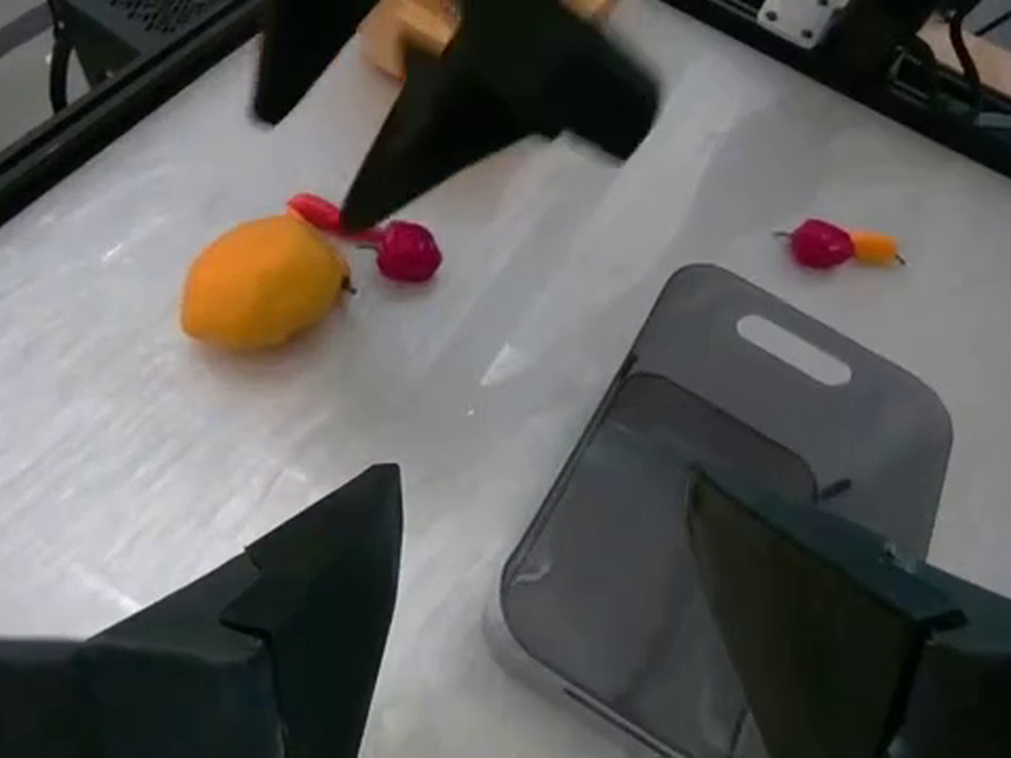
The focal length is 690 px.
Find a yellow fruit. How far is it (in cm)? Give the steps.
Position in the image: (266, 283)
Endpoints: (184, 330), (329, 243)
Span in pixels = √((329 - 184)² + (330 - 243)²) = 169 px
Physical span ≈ 7.8 cm
Distance from the camera = focal length · physical span / span in pixels = 690 · 7.8 / 169 = 31.8 cm
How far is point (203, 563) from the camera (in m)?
0.293
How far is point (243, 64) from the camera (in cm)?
43.7
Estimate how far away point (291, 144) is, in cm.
41.2
